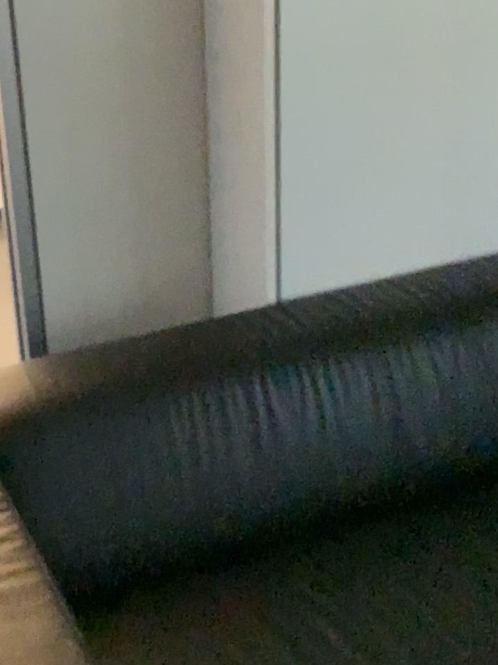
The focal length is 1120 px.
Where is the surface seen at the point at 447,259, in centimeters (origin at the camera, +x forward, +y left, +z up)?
(226, -39, 15)

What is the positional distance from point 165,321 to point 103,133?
16.9 inches

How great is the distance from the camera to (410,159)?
6.98 feet

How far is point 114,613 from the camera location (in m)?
1.70

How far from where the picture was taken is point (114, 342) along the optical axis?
221cm

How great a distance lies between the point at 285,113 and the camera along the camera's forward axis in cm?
197

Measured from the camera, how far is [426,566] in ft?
5.92

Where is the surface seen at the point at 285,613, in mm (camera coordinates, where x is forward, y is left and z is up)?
(1683, -53, -414)

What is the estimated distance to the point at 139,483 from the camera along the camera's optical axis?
1.78 m

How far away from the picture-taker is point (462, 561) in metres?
1.82

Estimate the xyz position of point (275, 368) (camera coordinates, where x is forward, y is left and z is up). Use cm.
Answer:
(189, -4, -6)

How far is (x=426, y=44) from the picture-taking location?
6.70 feet

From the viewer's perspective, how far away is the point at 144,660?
62.5 inches
